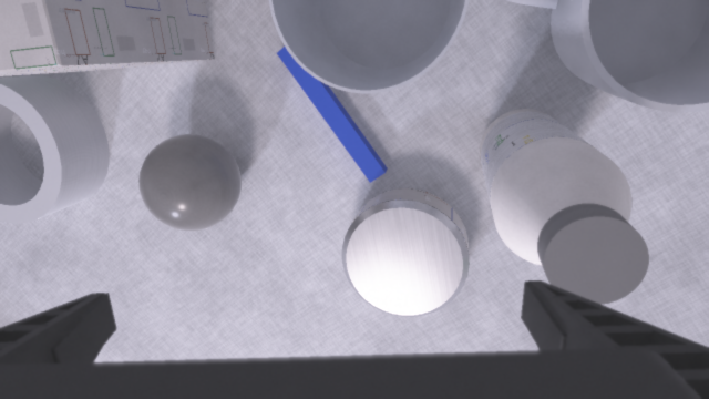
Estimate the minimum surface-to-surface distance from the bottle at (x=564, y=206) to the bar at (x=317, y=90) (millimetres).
Roughly 62 millimeters.

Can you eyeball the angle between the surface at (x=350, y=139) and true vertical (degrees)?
Roughly 90 degrees.

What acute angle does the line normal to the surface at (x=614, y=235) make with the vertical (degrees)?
Roughly 0 degrees.

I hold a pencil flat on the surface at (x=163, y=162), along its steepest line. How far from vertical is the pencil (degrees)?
Roughly 51 degrees.

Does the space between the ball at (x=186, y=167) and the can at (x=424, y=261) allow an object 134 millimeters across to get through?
No.

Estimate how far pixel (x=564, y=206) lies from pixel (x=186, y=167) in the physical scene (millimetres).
Roughly 221 millimeters.

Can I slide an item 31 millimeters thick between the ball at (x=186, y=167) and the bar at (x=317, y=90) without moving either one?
Yes.

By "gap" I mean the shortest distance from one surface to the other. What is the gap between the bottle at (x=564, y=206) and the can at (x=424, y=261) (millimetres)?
Roughly 32 millimeters.

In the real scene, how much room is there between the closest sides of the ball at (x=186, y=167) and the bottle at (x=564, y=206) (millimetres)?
Roughly 161 millimeters.

